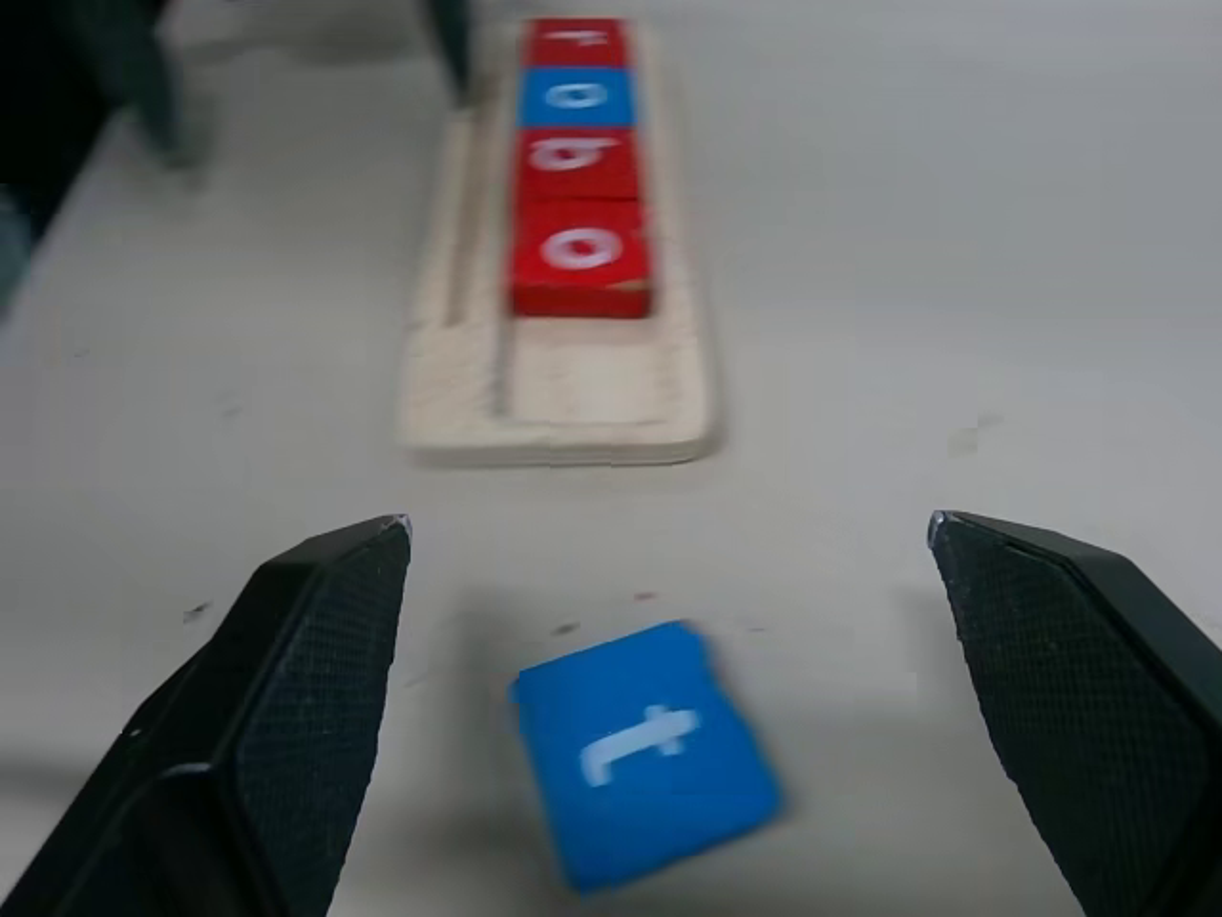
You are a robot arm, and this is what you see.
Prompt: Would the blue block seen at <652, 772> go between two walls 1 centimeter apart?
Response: no

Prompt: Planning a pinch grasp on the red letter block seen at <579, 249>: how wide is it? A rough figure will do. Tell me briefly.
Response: 3 centimeters, roughly.

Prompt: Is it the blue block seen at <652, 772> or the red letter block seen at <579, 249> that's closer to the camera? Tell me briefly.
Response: Looks like the blue block.

